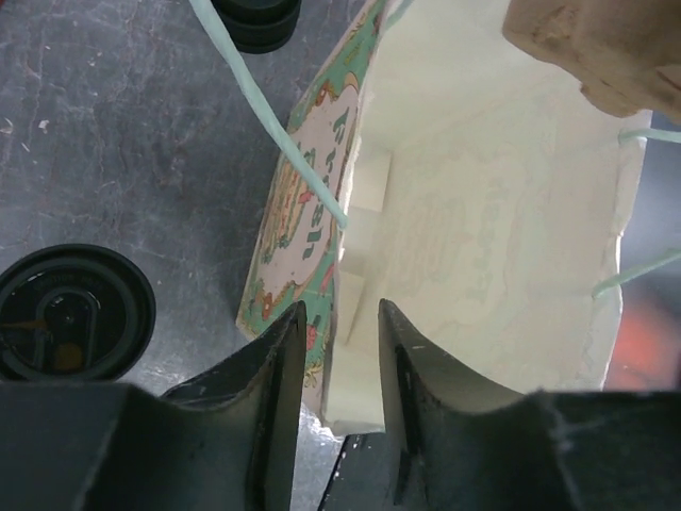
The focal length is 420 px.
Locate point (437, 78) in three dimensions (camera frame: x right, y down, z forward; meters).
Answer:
(0.063, -0.124, 0.289)

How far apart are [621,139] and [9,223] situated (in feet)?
1.377

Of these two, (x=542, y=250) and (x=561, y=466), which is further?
(x=542, y=250)

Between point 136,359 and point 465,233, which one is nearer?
point 136,359

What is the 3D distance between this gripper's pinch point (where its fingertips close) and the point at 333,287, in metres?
0.009

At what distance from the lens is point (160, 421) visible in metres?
0.037

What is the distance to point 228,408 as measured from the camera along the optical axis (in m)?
0.061

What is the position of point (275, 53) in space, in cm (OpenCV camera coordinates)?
(-6.9, -19.6, 39.9)

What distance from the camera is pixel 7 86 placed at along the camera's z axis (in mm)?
327

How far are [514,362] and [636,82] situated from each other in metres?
0.164

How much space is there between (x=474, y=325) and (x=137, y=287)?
21.0cm

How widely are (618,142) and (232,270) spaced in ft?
1.001

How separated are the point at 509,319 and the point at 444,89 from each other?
0.551ft

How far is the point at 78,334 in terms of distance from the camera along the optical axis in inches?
9.22

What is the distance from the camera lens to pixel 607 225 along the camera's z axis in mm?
201

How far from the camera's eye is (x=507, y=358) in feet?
0.786

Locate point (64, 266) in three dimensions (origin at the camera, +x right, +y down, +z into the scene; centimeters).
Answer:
(-15.9, 0.5, 23.3)

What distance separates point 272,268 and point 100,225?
174 mm

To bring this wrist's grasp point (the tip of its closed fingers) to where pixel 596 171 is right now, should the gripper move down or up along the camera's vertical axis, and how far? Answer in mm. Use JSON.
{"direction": "up", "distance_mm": 62}

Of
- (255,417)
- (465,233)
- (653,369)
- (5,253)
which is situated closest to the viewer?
(255,417)

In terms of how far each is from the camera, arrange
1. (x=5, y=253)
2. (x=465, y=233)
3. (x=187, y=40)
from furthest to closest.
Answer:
(x=187, y=40) → (x=5, y=253) → (x=465, y=233)

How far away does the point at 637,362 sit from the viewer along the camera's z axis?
0.549 m

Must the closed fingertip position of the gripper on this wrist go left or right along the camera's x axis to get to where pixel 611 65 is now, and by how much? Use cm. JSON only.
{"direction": "right", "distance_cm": 7.3}

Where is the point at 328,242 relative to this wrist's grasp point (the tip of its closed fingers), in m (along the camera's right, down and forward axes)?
(-0.006, -0.025, 0.024)

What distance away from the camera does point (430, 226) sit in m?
0.340

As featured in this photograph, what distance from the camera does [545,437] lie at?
1.23 inches

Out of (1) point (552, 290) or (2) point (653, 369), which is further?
(2) point (653, 369)
